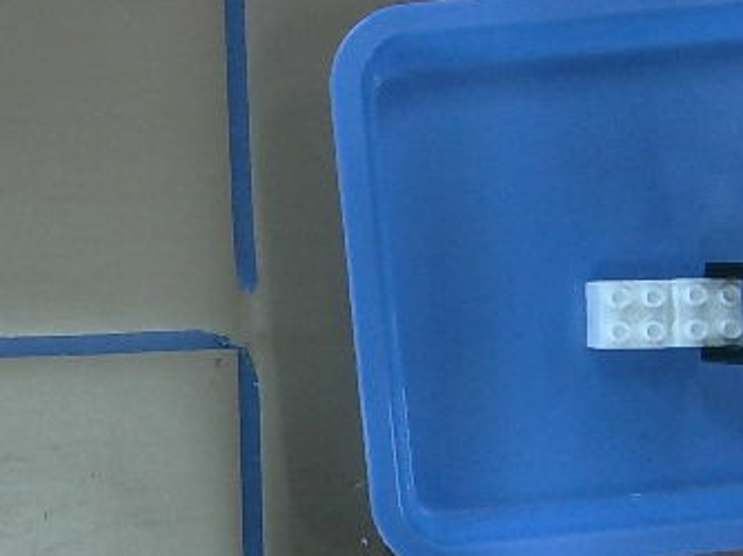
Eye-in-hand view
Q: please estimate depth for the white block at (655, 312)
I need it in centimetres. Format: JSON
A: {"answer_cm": 48.6}
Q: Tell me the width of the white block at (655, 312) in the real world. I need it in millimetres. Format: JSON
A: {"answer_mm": 31}
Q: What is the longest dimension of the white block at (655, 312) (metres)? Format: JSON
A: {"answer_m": 0.071}
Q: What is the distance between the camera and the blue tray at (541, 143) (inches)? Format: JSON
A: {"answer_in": 19.9}
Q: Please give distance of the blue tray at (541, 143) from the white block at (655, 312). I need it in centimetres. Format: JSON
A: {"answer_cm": 9.8}
